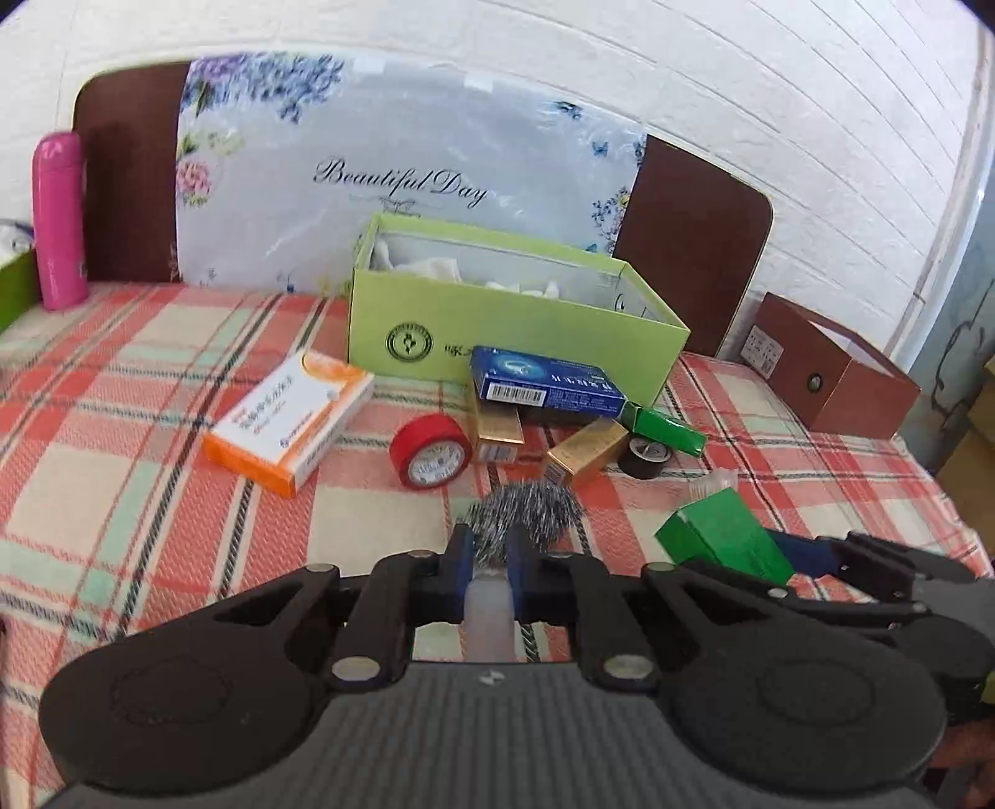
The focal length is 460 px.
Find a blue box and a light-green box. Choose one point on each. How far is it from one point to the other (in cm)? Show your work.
Blue box: pixel (513, 378), depth ≈ 31.2 cm
Light-green box: pixel (412, 327), depth ≈ 33.4 cm
Difference across the image ≈ 8.3 cm
Depth difference = 33.4 - 31.2 = 2.2 cm
Straight-line distance = √(difference across the image² + depth difference²) = √(8.3² + 2.2²) = 8.6 cm
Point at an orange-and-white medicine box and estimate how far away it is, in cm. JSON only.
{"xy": [274, 436], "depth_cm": 25.4}
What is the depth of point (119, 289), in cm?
37.4
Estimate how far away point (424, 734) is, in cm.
4.7
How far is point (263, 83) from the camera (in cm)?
31.1
